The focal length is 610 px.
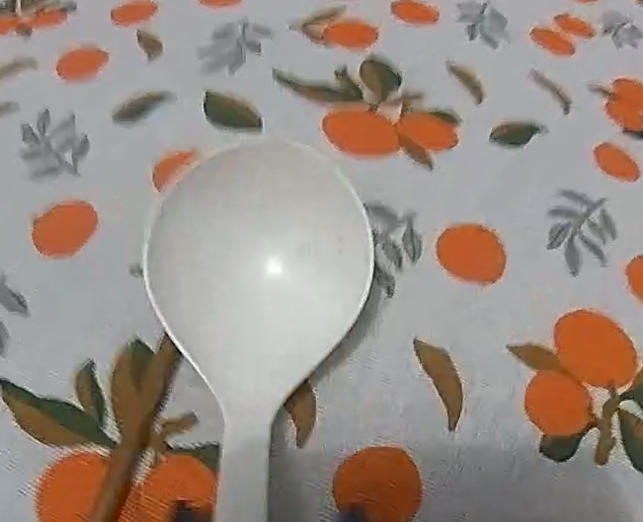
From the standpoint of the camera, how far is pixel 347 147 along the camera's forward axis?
19.4 cm

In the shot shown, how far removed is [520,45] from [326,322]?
0.168 metres

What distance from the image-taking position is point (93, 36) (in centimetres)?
22.9

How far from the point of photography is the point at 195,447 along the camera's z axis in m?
0.134

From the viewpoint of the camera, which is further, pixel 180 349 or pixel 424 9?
pixel 424 9

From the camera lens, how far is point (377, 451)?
13.7 cm

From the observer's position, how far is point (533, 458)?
139mm

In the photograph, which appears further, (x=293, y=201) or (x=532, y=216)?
(x=532, y=216)

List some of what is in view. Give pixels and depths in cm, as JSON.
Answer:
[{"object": "thin chopstick", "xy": [119, 478], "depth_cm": 12.9}, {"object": "white spoon", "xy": [259, 270], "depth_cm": 14.6}]

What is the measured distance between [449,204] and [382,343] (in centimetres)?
5.4

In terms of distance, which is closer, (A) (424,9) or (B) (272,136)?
(B) (272,136)

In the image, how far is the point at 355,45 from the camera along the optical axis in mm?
228

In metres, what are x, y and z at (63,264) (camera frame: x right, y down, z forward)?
(-0.072, -0.001, 0.162)

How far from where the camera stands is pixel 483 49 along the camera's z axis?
0.236 meters

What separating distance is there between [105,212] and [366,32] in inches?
5.09

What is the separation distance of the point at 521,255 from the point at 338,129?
0.071 metres

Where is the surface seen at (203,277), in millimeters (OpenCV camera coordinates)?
(-28, 4, 145)

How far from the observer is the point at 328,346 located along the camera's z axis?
0.145m
